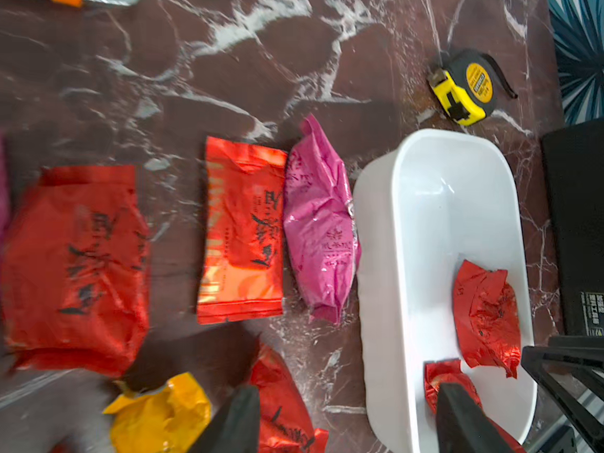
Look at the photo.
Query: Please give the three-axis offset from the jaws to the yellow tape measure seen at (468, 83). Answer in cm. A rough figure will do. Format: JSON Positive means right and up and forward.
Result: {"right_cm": 13, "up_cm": 2, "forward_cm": 31}
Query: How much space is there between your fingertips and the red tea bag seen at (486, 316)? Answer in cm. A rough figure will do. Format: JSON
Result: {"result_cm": 27}
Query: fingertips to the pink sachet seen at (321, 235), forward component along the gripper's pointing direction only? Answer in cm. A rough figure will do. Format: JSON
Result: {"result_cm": 13}
